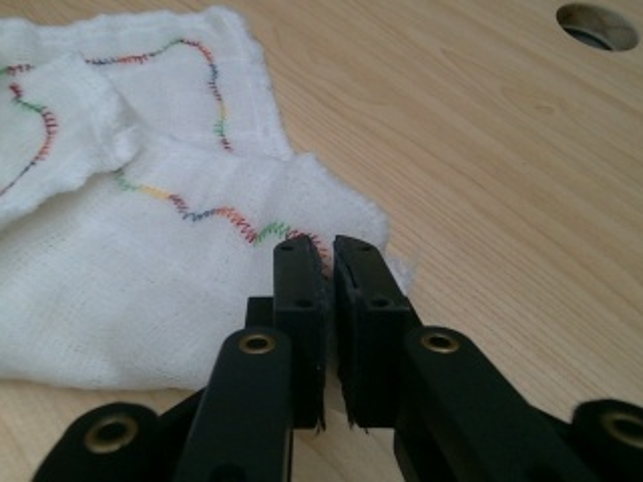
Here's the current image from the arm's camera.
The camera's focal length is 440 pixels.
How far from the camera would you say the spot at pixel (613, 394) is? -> approx. 15.6 cm
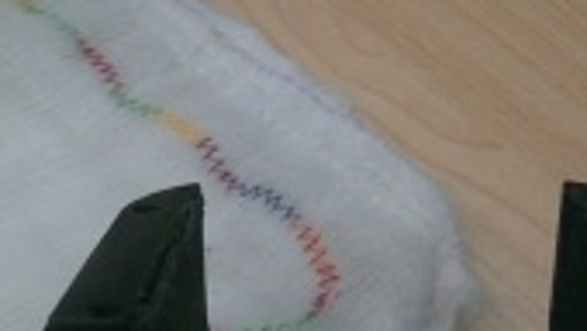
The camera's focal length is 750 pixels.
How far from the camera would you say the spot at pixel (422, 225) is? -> approx. 15.1 cm
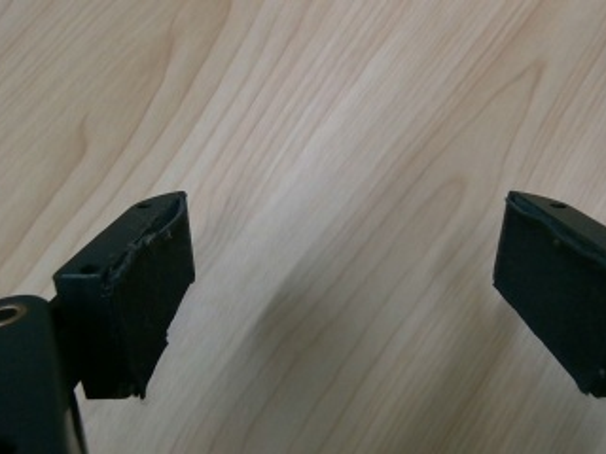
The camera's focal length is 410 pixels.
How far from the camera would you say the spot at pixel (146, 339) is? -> approx. 7.8 cm
